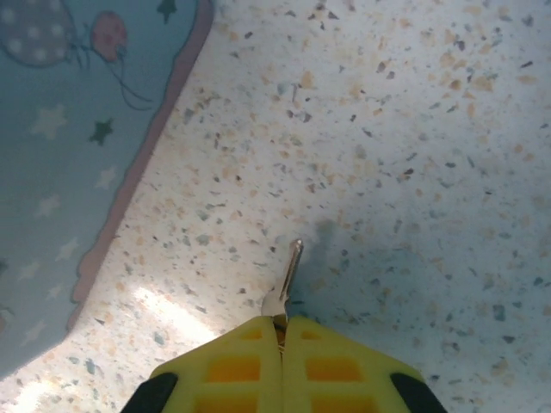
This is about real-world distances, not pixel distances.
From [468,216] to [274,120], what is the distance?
58mm

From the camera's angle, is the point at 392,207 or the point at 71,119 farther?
the point at 392,207

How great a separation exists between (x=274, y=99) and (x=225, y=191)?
2.9 cm

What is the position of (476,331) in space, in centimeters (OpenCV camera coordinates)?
(5.4, 3.3, 9.1)

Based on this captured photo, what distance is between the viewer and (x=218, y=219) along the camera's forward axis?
0.097 meters

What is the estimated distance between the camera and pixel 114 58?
6.3 cm

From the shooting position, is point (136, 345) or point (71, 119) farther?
point (136, 345)

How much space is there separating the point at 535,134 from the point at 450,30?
0.111 feet

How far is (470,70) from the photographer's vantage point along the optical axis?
84 millimetres

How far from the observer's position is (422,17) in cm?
8.5

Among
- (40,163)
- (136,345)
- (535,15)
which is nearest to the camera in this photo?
(40,163)

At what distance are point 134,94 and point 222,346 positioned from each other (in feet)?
0.195

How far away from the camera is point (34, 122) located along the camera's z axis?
5.4cm

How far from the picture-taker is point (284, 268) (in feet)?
0.315

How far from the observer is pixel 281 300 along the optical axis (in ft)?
0.312

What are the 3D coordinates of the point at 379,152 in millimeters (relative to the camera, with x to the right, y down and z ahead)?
(27, -15, 89)

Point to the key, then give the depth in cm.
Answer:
(288, 275), 9.6 cm

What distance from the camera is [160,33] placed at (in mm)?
72
